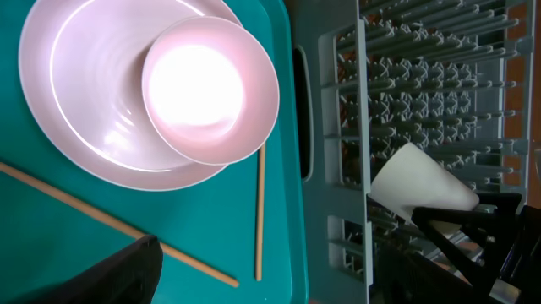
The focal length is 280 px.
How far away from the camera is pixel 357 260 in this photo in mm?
285

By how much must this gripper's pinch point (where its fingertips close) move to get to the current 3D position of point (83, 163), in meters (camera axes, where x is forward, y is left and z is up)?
(0.109, 0.140, 0.026)

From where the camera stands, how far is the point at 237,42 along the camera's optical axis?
26.4cm

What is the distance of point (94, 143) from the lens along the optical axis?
0.715ft

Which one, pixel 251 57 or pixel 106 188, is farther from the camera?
pixel 251 57

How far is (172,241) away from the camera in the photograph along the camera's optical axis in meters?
0.26

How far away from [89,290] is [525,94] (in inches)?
27.45

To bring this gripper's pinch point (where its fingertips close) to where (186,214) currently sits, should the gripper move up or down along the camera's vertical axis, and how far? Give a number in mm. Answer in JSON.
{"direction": "down", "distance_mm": 26}

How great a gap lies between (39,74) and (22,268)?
14.2 cm

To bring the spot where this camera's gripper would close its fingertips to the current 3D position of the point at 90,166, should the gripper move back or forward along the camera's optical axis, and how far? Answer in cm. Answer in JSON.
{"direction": "forward", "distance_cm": 11.2}

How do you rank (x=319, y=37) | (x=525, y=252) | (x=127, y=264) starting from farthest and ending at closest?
(x=319, y=37) → (x=525, y=252) → (x=127, y=264)

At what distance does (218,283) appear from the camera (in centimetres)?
28.9

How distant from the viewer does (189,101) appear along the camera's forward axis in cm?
26.0

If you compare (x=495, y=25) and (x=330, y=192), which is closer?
(x=330, y=192)

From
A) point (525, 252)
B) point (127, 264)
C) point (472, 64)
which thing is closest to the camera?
point (127, 264)

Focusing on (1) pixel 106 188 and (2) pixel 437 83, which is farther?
(2) pixel 437 83

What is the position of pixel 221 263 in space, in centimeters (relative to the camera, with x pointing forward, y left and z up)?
(28.9, 5.3, -11.7)

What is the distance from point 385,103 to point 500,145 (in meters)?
0.33

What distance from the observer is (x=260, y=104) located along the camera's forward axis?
0.894 feet

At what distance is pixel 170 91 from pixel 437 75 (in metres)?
0.44

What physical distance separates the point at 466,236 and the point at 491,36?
1.481 ft

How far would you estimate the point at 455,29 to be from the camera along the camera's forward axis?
474 mm

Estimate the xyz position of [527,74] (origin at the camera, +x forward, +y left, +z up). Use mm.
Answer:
(502, -474, 144)

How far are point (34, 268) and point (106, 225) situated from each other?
0.05 metres

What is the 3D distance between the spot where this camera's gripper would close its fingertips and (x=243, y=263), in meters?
0.23

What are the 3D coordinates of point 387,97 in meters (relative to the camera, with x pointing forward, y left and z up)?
(0.409, -0.174, 0.083)

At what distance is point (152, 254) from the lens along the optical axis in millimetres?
90
